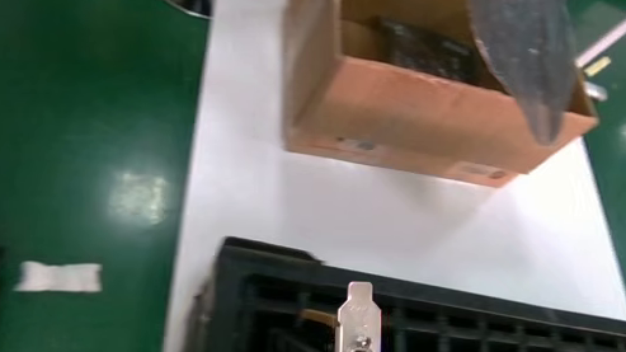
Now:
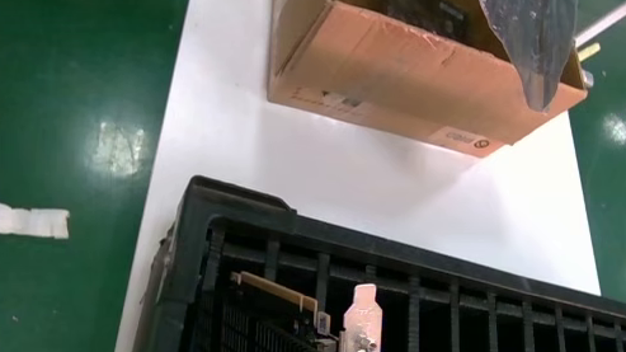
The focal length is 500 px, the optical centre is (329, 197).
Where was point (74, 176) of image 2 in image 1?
[102, 230]
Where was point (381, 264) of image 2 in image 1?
[408, 307]
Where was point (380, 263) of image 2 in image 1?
[406, 306]
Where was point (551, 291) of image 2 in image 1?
[580, 321]
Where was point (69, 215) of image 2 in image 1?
[100, 268]
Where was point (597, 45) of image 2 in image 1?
[606, 58]
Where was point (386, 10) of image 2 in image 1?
[393, 56]
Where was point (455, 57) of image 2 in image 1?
[463, 98]
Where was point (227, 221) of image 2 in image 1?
[259, 277]
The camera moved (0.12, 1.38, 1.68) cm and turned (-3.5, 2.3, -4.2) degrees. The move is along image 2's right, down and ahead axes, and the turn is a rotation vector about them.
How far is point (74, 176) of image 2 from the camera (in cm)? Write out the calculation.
Match in image 1: (102, 230)
Lens distortion: small
Corrected for the turn = (102, 230) rotated by (3.5, -2.3, 4.2) degrees = (77, 182)
Disparity in y = 182 - 176 = 6 px, too small to triangulate
Estimated depth ≈ 109.7 cm
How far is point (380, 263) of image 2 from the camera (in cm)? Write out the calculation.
Match in image 1: (406, 306)
Lens distortion: small
Corrected for the turn = (406, 306) rotated by (3.5, -2.3, 4.2) degrees = (378, 278)
Disparity in y = 278 - 263 = 15 px
Pixels from centre = 278 - 197 = 81 px
Depth = (focal length * move down - pixels from centre * move ahead) / disparity = (500 * 1.38 - 81 * 1.68) / 15 = (690 - 136.08) / 15 = 553.92 / 15 = 36.9 cm
